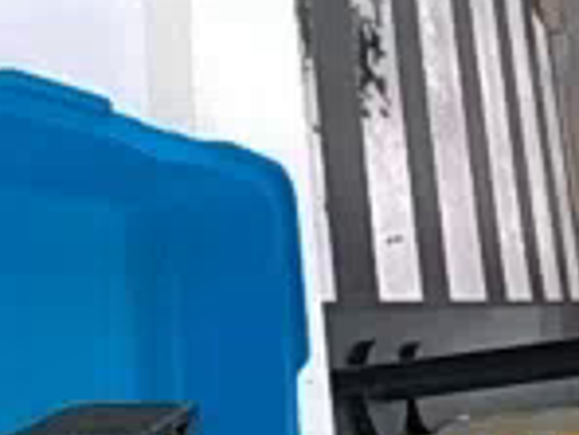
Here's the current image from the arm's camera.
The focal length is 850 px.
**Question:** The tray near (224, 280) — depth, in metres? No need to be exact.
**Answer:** about 0.52 metres

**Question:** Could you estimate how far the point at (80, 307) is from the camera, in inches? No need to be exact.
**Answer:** about 19 inches

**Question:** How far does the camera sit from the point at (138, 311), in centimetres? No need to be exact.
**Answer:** about 51 centimetres

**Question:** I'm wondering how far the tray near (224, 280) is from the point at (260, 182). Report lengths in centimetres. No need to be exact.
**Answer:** about 6 centimetres

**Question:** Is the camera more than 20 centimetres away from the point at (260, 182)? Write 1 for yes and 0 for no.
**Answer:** 1

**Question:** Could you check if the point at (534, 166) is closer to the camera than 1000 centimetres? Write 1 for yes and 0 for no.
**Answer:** 1

